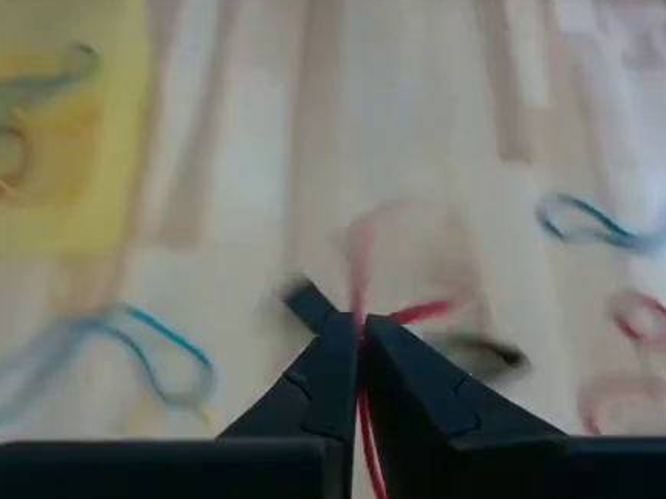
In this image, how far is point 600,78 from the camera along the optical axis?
0.404 metres

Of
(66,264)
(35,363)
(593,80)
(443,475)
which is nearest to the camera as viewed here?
(443,475)

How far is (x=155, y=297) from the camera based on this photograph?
29.4 centimetres

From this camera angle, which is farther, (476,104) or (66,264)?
(476,104)

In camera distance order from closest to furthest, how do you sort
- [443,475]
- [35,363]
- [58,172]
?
[443,475] < [35,363] < [58,172]

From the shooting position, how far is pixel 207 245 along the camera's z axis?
0.311 metres

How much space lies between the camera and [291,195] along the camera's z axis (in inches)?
13.07

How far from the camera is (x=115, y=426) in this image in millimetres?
260

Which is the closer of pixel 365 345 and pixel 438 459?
pixel 438 459

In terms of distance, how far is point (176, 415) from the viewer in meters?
0.265

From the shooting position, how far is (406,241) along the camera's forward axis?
0.324 m

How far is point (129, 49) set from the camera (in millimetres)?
377

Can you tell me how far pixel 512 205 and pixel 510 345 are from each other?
0.325 feet

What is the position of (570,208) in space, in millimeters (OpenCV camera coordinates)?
(163, -28, 346)

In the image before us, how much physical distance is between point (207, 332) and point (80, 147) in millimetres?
161

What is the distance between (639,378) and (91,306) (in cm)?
32.6

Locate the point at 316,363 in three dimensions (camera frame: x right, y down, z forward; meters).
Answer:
(-0.003, 0.018, 0.080)

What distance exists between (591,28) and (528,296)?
0.267 meters

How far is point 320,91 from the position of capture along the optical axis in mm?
375

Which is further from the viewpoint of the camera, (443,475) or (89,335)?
(89,335)

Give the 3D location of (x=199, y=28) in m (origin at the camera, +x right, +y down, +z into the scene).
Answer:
(-0.106, -0.175, 0.394)

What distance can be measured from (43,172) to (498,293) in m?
0.305

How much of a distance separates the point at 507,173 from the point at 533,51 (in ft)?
0.425
